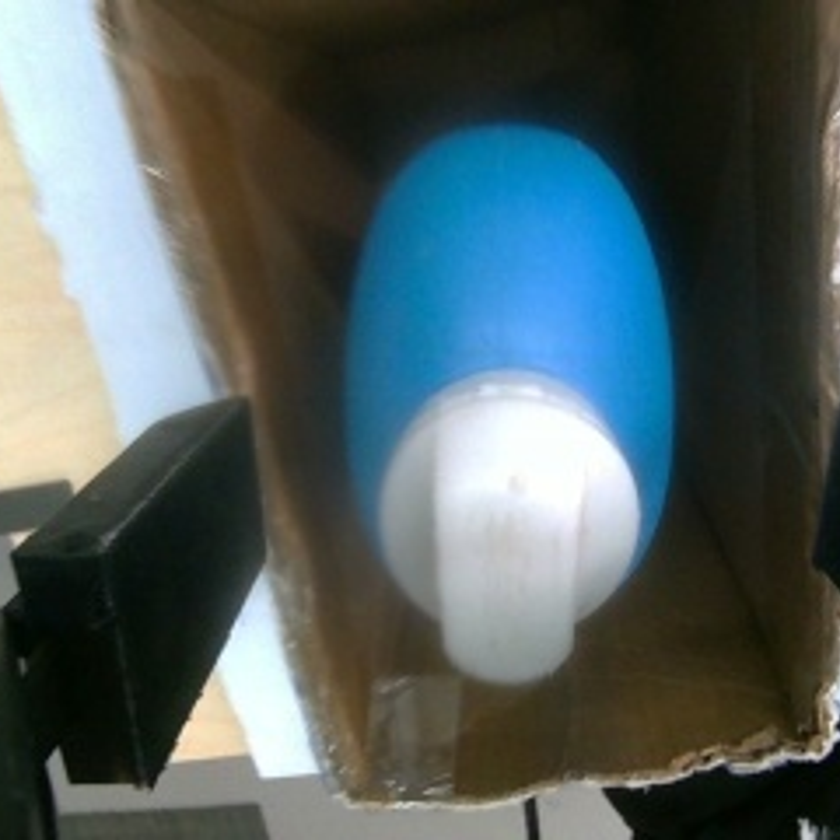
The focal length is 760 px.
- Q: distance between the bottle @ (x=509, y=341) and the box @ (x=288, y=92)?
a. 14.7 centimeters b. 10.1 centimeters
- b
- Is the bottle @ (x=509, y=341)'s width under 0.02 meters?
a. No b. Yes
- a
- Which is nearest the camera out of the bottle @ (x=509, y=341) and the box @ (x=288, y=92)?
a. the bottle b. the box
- a
